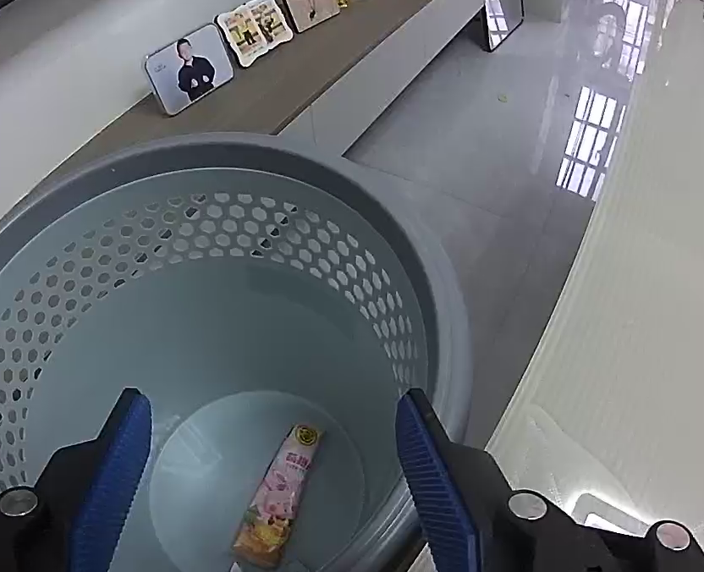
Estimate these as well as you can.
Prompt: is the camera less than 58 centimetres away from pixel (x=403, y=47)
Answer yes or no.
Response: no

Prompt: is the camera less than 70 centimetres away from pixel (x=568, y=76)
Answer yes or no.
Response: no

Prompt: is the camera less than 60 centimetres away from pixel (x=115, y=14)
Answer yes or no.
Response: no

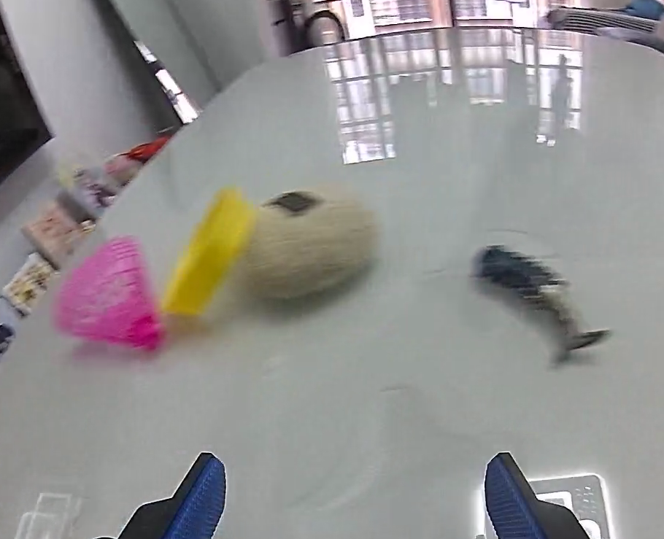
Prompt: is the camera less than 20 centimetres away from pixel (x=337, y=125)
Answer yes or no.
Response: no

Prompt: is the camera less than 50 centimetres away from pixel (x=366, y=268)
Answer yes or no.
Response: yes

Prompt: is the camera less than 250 centimetres away from pixel (x=139, y=167)
Answer yes or no.
Response: yes

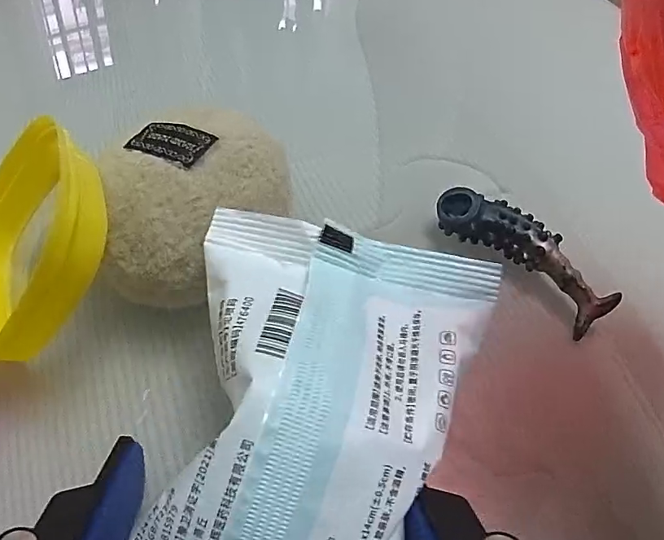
Prompt: is the camera less than 70 centimetres away from pixel (x=49, y=20)
Answer yes or no.
Response: yes

Prompt: is the camera less than 25 centimetres away from pixel (x=247, y=342)
Answer yes or no.
Response: yes

Prompt: is the camera less than 54 centimetres away from pixel (x=147, y=42)
Answer yes or no.
Response: yes

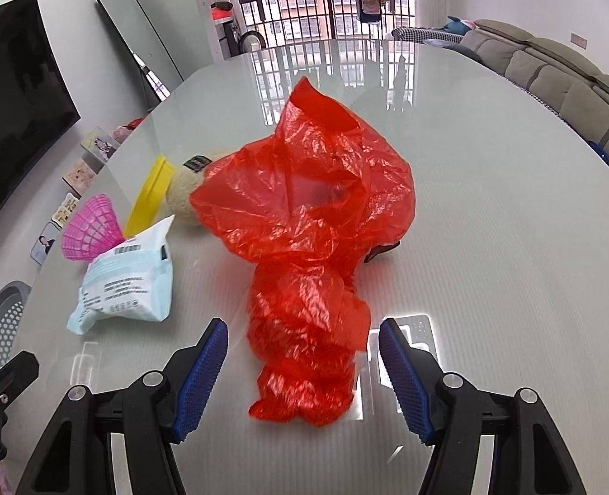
Prompt: is the camera less than 60 centimetres away from pixel (x=193, y=99)
Answer yes or no.
Response: yes

Prompt: is the camera less than 8 centimetres away from pixel (x=126, y=289)
Answer yes or no.
Response: no

Prompt: is the camera less than 20 centimetres away from pixel (x=316, y=64)
Answer yes or no.
Response: no

